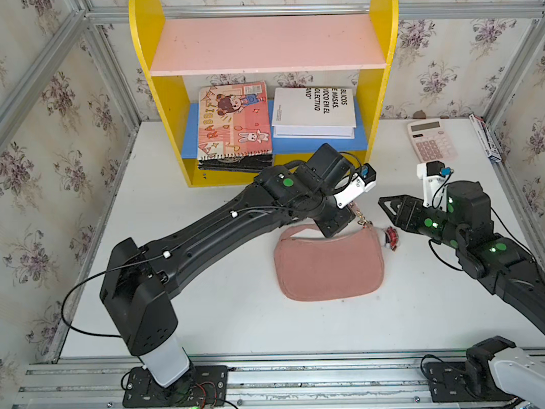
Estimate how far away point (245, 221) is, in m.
0.50
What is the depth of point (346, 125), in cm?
97.4
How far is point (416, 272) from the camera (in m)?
0.90
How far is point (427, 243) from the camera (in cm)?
71.0
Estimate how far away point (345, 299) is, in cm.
85.5
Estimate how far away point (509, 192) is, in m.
1.08
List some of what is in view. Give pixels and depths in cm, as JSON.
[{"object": "pink spiral notebook", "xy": [234, 121], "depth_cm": 102.1}, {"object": "black Moon and Sixpence book", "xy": [221, 163], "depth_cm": 108.2}, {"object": "blue white slim box", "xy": [485, 133], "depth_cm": 120.0}]
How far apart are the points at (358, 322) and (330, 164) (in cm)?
44.9
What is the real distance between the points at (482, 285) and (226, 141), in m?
0.66
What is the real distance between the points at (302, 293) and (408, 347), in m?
0.25
